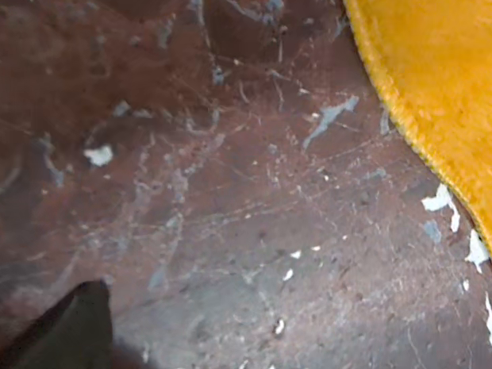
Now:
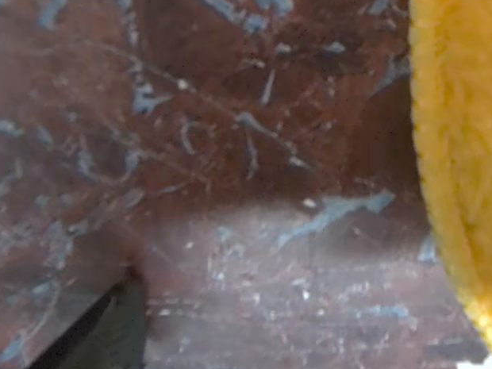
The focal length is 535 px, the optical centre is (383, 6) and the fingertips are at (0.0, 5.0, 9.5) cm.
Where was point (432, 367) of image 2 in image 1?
[409, 208]
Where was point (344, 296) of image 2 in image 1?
[347, 172]
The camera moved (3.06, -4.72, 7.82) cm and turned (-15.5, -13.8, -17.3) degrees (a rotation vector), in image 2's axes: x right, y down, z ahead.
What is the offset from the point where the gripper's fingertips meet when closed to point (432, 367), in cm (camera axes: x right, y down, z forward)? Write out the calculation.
Match in image 1: (409, 208)
Lens distortion: small
Without the rotation = (409, 208) rotated by (15.5, 13.8, 17.3) degrees = (496, 77)
Parallax in y = 77 - 367 = -290 px
Pixels from centre = 77 - 6 = 71 px
Depth = (focal length × move down - pixels from centre × move ahead) / parallax = (535 × (-4.72) - 71 × 7.82) / (-290) = (-2525.2 - 555.22) / (-290) = -3080.42 / (-290) = 10.6 cm
Right of the camera ≈ 1.0 cm
Down from the camera ≈ 6.7 cm
From the fingertips = (right, down, depth) - fingertips = (1.0, 6.7, 10.6) - (0.0, 5.0, 9.5) = (1.0, 1.7, 1.1) cm
If I closed now, would that point be between the fingertips? no
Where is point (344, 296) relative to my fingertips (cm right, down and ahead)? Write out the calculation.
Match in image 1: (347, 172)
Lens distortion: small
Without the rotation = (347, 172) rotated by (15.5, 13.8, 17.3) degrees = (450, 26)
Parallax in y = 26 - 296 = -270 px
Pixels from centre = 26 - 6 = 20 px
Depth = (focal length × move down - pixels from centre × move ahead) / parallax = (535 × (-4.72) - 20 × 7.82) / (-270) = (-2525.2 - 156.4) / (-270) = -2681.6 / (-270) = 9.9 cm
Right of the camera ≈ -0.7 cm
Down from the camera ≈ 5.1 cm
From the fingertips = (right, down, depth) - fingertips = (-0.7, 5.1, 9.9) - (0.0, 5.0, 9.5) = (-0.7, 0.1, 0.4) cm
If I closed now, would that point be between the fingertips? yes
